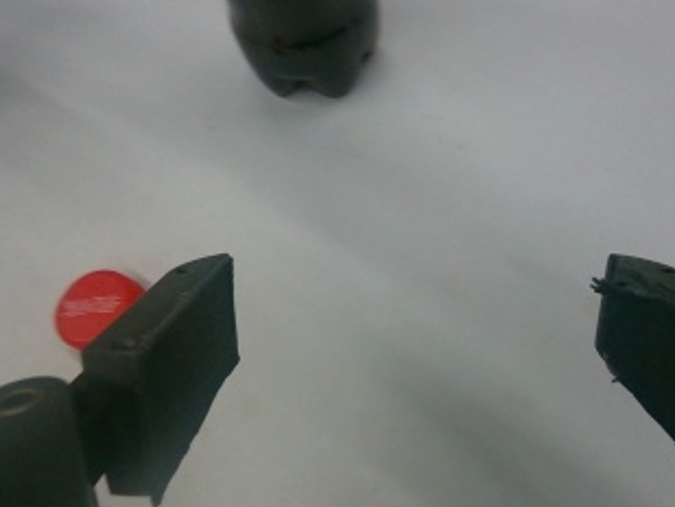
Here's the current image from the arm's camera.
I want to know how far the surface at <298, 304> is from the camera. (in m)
0.174 meters

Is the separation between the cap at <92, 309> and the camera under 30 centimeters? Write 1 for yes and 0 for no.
1

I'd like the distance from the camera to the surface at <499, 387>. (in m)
0.150 meters

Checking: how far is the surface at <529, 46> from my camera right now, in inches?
8.1 inches

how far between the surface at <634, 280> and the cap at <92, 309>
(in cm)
16.8 centimeters

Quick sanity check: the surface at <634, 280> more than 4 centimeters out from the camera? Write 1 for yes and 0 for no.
1

